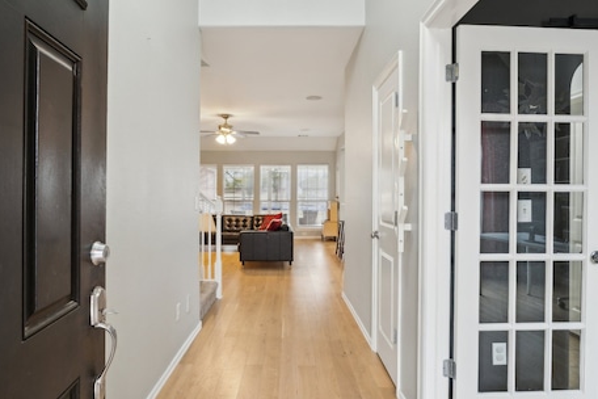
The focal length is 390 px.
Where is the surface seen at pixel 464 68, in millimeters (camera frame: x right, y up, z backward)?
(837, 663, -1936)

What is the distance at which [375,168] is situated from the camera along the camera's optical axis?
316 centimetres

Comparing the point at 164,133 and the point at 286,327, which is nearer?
the point at 164,133

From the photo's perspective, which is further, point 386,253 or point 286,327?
point 286,327

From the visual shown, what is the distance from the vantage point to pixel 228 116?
7220 millimetres

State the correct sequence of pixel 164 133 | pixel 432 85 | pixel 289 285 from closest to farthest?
pixel 432 85 < pixel 164 133 < pixel 289 285

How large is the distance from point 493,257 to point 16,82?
2.08 metres

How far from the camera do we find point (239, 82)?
16.5 feet

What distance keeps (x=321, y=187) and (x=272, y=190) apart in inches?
56.6

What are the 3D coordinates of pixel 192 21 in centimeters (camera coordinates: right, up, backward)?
(-91, 152, -317)

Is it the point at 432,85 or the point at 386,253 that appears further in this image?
the point at 386,253

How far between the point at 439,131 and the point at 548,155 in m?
0.59

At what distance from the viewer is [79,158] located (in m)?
0.87

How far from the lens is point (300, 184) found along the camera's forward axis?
1106 cm

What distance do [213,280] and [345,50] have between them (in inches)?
127

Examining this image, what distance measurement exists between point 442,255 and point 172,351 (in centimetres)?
194

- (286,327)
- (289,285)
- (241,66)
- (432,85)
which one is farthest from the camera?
(289,285)

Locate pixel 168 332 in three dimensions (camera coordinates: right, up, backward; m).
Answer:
(-0.89, -0.89, -2.64)

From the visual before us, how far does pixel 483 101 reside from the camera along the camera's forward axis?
1995 millimetres

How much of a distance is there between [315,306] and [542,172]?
9.54ft

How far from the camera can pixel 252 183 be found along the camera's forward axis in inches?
433

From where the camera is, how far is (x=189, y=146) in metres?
3.10

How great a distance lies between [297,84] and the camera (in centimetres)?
521
